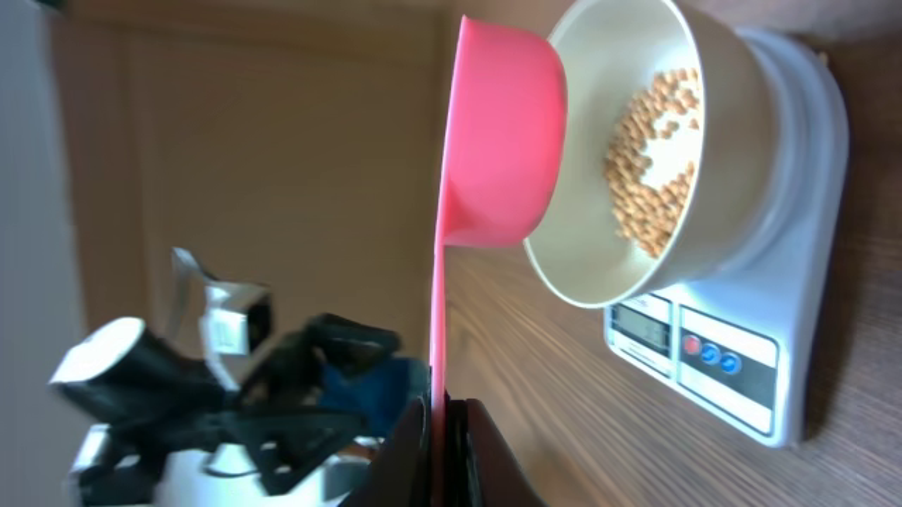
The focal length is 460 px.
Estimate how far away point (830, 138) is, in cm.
20.3
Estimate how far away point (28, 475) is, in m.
1.06
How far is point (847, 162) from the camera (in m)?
0.21
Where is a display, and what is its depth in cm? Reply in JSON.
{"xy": [630, 321], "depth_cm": 33.6}
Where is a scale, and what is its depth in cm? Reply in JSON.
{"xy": [715, 333], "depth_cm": 26.1}
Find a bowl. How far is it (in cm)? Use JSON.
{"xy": [622, 41], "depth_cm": 26.3}
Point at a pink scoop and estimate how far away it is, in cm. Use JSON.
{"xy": [509, 85], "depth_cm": 11.3}
